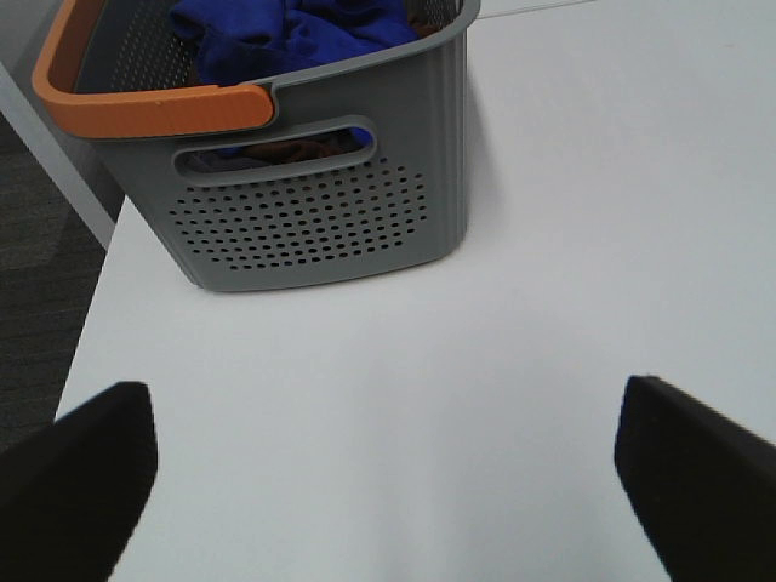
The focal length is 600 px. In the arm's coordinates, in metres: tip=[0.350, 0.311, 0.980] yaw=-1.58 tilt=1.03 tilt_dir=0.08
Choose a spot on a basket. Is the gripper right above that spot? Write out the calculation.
Basket: pixel (315, 218)
Going straight down, the gripper lands: below the image
Gap right in the image ≈ -0.070 m
Gap up in the image ≈ 0.225 m
Image right, in the arm's axes = (cos(yaw), sin(yaw)) = (cos(-1.58), sin(-1.58)) = (-0.009, -1.000)
Image up, in the arm's axes = (-sin(yaw), cos(yaw)) = (1.000, -0.009)
Move = gap right · image right + gap up · image up = -0.070 · (-0.009, -1.000) + 0.225 · (1.000, -0.009) = (0.226, 0.068) m
New position = tip + move = (0.350, 0.311) + (0.226, 0.068) = (0.576, 0.379) m
Length of the move = √(0.226² + 0.068²) = 0.236 m
Lined up (within 0.02 m)? 0.236 ≥ 0.02, so no
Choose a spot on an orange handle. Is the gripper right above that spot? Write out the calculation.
Orange handle: pixel (144, 106)
Going straight down, the gripper lands: below the image
Gap right in the image ≈ -0.137 m
Gap up in the image ≈ 0.211 m
Image right, in the arm's axes = (cos(yaw), sin(yaw)) = (cos(-1.58), sin(-1.58)) = (-0.009, -1.000)
Image up, in the arm's axes = (-sin(yaw), cos(yaw)) = (1.000, -0.009)
Move = gap right · image right + gap up · image up = -0.137 · (-0.009, -1.000) + 0.211 · (1.000, -0.009) = (0.212, 0.135) m
New position = tip + move = (0.350, 0.311) + (0.212, 0.135) = (0.562, 0.446) m
Length of the move = √(0.212² + 0.135²) = 0.251 m
Lined up (within 0.02 m)? 0.251 ≥ 0.02, so no
